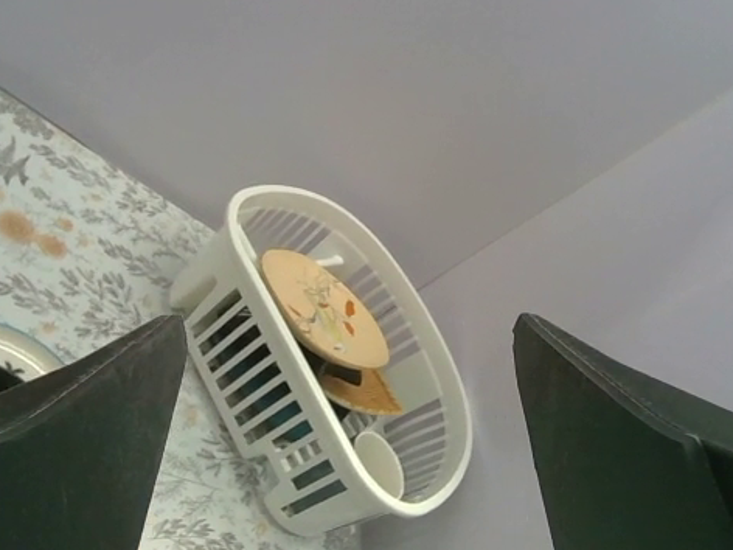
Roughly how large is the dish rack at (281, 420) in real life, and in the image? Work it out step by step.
Real size ≈ 37.2 cm
Edge pixels: (239, 192), (400, 515)
Apparent size = √((400 − 239)² + (515 − 192)²) = 361 px
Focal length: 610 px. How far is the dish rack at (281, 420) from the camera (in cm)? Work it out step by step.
Depth = focal length × real size / apparent size = 610 × 37.2 / 361 = 62.9 cm
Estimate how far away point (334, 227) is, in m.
0.86
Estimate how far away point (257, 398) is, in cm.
64.3
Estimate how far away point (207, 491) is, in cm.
62.8
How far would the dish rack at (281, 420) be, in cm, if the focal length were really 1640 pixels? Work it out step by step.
Depth = focal length × real size / apparent size = 1640 × 37.2 / 361 = 169.0 cm
